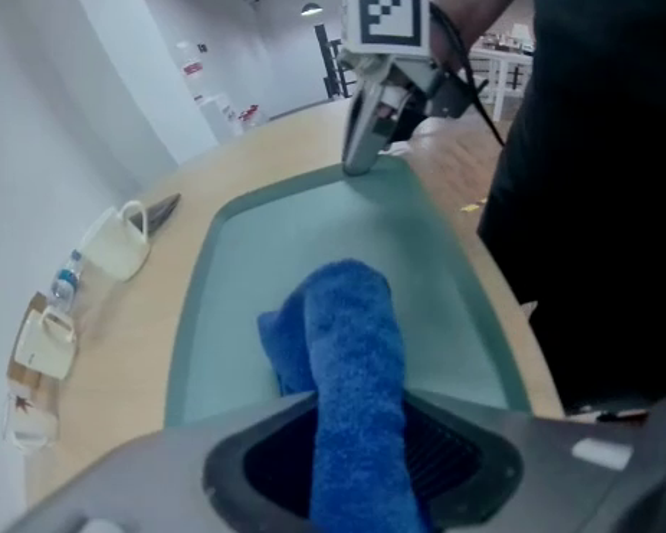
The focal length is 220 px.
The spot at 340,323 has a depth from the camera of 10.1 centimetres.
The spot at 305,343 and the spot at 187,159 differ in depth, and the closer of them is the spot at 305,343.
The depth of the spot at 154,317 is 20.3 centimetres.
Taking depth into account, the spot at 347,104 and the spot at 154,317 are 55.1 centimetres apart.
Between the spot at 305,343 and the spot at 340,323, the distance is 2.5 centimetres.
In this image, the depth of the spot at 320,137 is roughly 35.7 centimetres.
